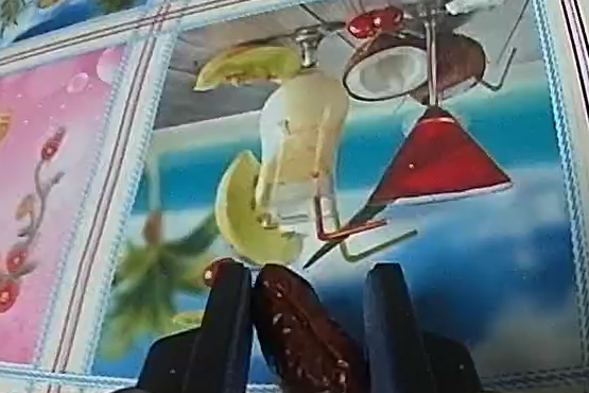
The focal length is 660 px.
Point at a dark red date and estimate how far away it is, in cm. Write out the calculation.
Pixel: (319, 368)
Edge pixels: (273, 370), (334, 320)
Size in pixels = √((334 - 273)² + (370 - 320)²) = 79 px
Physical size ≈ 1.5 cm
Depth = focal length × physical size / size in pixels = 660 × 1.5 / 79 = 12.5 cm
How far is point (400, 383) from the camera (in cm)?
8.5
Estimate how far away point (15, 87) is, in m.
0.259
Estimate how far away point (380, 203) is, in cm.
16.2
